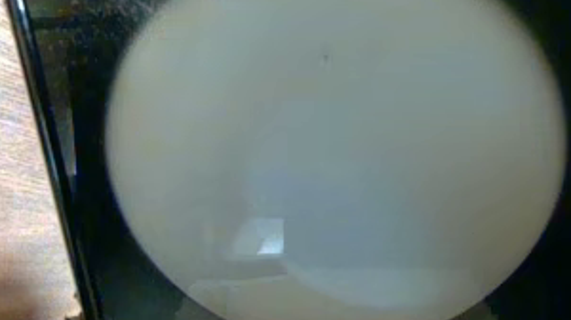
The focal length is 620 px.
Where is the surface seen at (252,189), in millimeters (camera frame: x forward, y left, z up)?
(82, 4, -4)

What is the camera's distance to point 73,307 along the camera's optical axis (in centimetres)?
46.8

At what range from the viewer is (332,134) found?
0.259 feet

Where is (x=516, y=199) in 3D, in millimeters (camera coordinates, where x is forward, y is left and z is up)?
(81, -31, -5)

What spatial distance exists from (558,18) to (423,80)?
0.70 inches

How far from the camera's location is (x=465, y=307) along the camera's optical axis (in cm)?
8.9

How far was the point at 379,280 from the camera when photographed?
8.8 cm

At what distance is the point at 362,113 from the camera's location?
78 mm

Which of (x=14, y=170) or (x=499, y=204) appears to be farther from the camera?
(x=14, y=170)

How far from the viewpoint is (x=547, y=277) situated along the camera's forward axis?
8.6 cm

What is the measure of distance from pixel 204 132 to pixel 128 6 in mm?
17

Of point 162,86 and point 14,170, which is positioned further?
point 14,170

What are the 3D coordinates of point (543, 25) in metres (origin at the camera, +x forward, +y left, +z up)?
(0.071, -0.031, 0.016)

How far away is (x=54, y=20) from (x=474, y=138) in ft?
0.174

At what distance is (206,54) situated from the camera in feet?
0.246

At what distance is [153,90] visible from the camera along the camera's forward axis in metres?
0.077

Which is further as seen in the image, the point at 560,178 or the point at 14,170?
the point at 14,170

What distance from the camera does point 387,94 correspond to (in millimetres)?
76

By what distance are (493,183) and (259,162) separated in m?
0.031

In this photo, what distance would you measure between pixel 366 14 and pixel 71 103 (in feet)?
0.122
